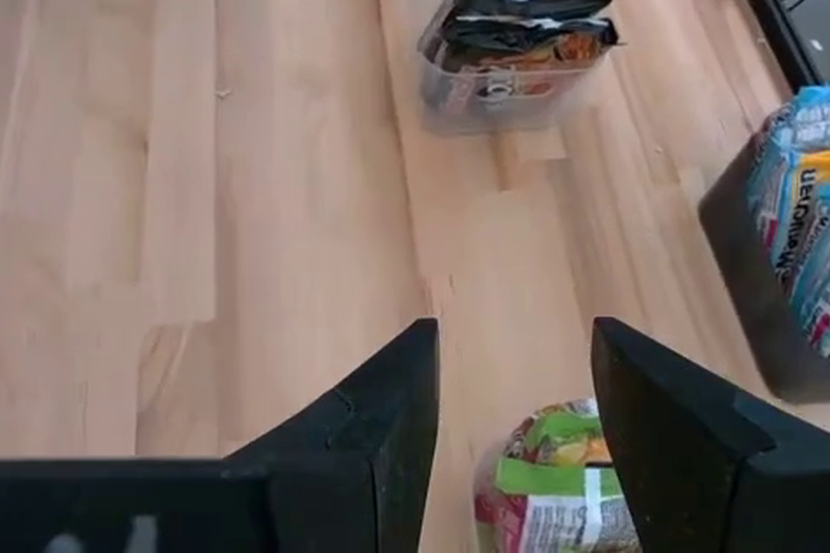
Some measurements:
up or down, end-effector frame, gripper line to the green packet seen at 561,483, how far
Answer in a sentence.
=> The green packet seen at 561,483 is 5.2 inches down.
Quick check: fingertips to the green packet seen at 561,483, along the approach axis, how far? Tell me briefly.
=> Approx. 4.0 inches.
Which direction, left or right, aligns the end effector with the green packet seen at 561,483? Tell me briefly.
=> Right, as far as I can tell.
